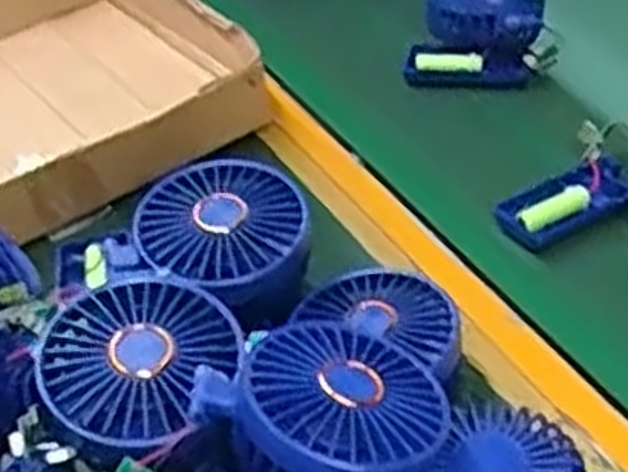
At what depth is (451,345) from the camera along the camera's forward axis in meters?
0.53

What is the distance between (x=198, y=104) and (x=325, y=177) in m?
0.10

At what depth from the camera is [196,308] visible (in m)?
0.50

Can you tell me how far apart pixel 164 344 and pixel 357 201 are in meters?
0.26

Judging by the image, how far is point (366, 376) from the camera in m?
0.45

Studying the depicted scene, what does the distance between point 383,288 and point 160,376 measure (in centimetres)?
14.4

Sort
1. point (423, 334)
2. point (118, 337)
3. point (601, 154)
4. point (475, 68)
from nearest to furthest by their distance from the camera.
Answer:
point (118, 337)
point (423, 334)
point (601, 154)
point (475, 68)

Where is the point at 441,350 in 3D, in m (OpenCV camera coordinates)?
(0.062, 0.056, 0.531)

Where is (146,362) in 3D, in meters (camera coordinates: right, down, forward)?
(-0.072, 0.054, 0.476)

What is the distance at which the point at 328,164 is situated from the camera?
736 millimetres

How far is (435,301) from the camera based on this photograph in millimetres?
556

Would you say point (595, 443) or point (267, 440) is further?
point (595, 443)

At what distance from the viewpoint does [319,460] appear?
16.57 inches

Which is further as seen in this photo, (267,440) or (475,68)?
(475,68)

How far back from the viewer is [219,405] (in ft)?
1.47

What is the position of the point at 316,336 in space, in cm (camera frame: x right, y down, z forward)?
(0.1, 4.4, 47.7)

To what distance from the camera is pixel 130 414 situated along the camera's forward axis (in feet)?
1.52

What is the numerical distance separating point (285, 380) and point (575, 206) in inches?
11.43

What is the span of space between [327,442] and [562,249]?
0.28 metres

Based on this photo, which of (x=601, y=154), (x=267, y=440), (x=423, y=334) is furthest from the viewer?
(x=601, y=154)

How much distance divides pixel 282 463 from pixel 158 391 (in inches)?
2.90

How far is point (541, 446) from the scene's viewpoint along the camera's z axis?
0.48m

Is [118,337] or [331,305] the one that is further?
[331,305]
